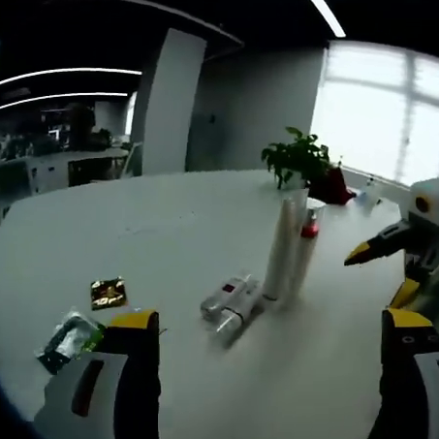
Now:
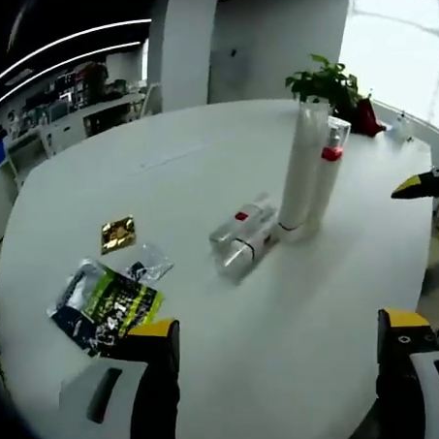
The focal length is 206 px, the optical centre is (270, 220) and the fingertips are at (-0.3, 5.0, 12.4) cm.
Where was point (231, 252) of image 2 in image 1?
[222, 319]
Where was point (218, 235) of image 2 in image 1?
[208, 304]
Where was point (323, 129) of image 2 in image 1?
[303, 212]
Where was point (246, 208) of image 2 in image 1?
[233, 281]
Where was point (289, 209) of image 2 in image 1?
[272, 282]
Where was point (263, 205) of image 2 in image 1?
[247, 279]
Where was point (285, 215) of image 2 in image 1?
[268, 287]
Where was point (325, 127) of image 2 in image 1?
[304, 210]
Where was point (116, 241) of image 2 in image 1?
[107, 300]
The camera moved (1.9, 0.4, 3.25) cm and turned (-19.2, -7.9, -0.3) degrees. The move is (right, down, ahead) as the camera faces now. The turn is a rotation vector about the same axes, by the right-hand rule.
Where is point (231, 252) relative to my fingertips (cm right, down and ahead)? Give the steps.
Same point in image 1: (222, 319)
Lens distortion: too large to triangulate
Estimated depth ≈ 23.8 cm
Right of the camera = (x − centre x) × depth / focal length = (231 − 270) × 23.8 / 206 = -4.5 cm
Down from the camera = (y − centre y) × depth / focal length = (252 − 220) × 23.8 / 206 = 3.7 cm
Offset = (right, down, depth) − fingertips = (-4.5, 3.7, 23.8) − (-0.3, 5.0, 12.4) = (-4.2, -1.3, 11.4) cm
Between the fingers? no
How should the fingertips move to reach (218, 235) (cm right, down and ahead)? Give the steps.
Same point in image 1: (208, 304)
Lens distortion: too large to triangulate
Estimated depth ≈ 25.3 cm
Right of the camera ≈ -6.6 cm
Down from the camera ≈ 1.9 cm
Offset = (right, down, depth) − fingertips = (-6.6, 1.9, 25.3) − (-0.3, 5.0, 12.4) = (-6.3, -3.1, 12.9) cm
Between the fingers? no
